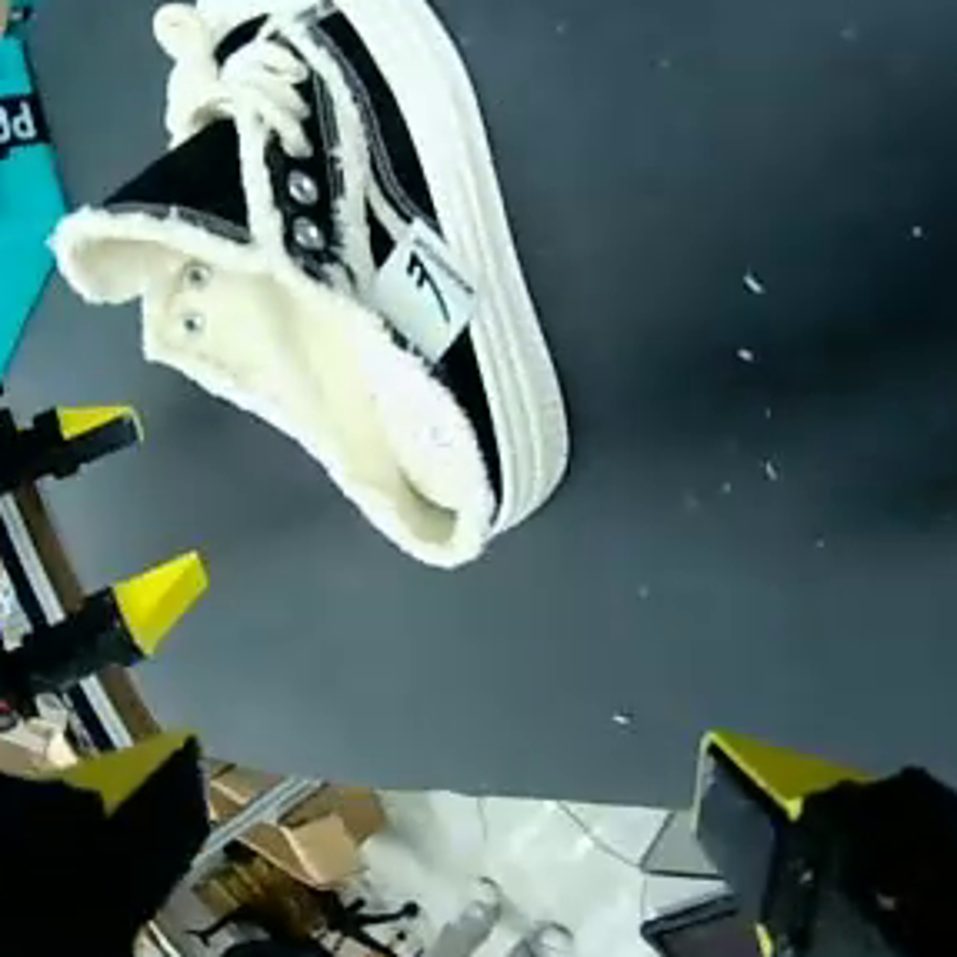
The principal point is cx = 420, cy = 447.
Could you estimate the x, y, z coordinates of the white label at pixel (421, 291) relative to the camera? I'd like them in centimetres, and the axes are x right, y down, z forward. [-0.6, -5.7, 21.2]
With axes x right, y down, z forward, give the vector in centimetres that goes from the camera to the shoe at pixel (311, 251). [-3.7, -6.4, 18.9]
